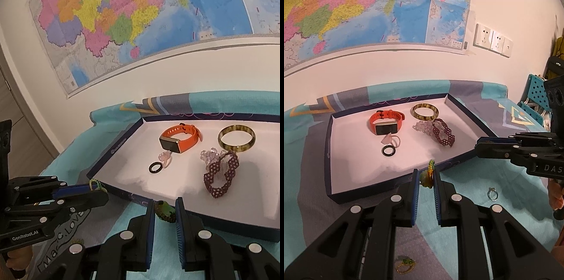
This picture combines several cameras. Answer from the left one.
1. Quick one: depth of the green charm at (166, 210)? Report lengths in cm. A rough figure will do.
The green charm at (166, 210) sits 11 cm from the camera.
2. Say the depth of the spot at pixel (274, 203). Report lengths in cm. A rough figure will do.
The spot at pixel (274, 203) has a depth from the camera of 12 cm.
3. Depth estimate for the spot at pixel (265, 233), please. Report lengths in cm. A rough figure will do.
Relative to the camera, the spot at pixel (265, 233) sits at a depth of 9 cm.
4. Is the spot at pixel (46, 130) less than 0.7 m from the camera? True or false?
False
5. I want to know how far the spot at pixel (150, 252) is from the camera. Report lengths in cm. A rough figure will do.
The camera is separated from the spot at pixel (150, 252) by 7 cm.
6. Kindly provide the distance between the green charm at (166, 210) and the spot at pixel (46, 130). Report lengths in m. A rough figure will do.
The 3D distance between the green charm at (166, 210) and the spot at pixel (46, 130) comes to 1.49 m.
